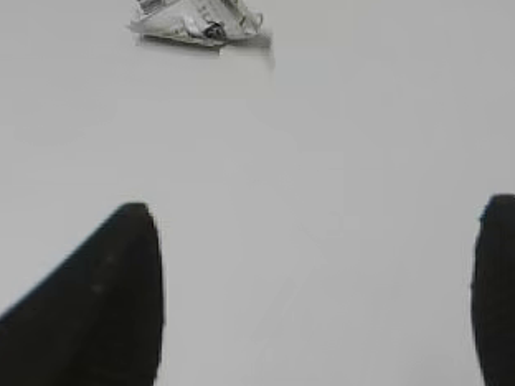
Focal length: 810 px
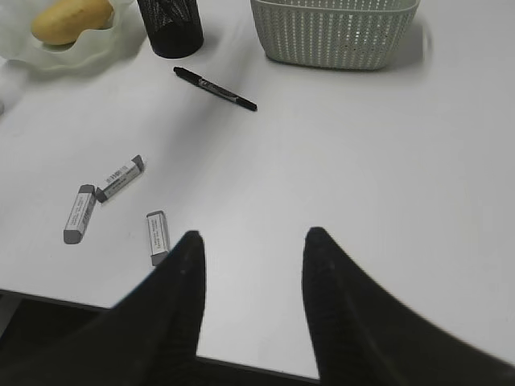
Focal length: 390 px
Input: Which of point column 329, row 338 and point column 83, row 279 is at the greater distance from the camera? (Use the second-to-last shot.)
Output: As for point column 329, row 338 and point column 83, row 279, the farther away is point column 329, row 338.
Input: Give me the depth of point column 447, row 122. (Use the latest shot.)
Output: The z-distance from the camera to point column 447, row 122 is 44.8 centimeters.
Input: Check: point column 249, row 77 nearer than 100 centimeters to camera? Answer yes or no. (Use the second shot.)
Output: yes
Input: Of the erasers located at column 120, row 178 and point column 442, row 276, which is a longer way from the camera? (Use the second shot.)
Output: Ranking the erasers located at column 120, row 178 and point column 442, row 276 by depth, the farther comes out as the erasers located at column 120, row 178.
